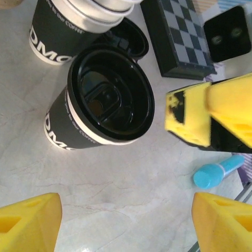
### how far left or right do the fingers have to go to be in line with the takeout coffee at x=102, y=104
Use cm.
left: 2.1 cm

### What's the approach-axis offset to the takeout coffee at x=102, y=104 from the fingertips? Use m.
0.108 m

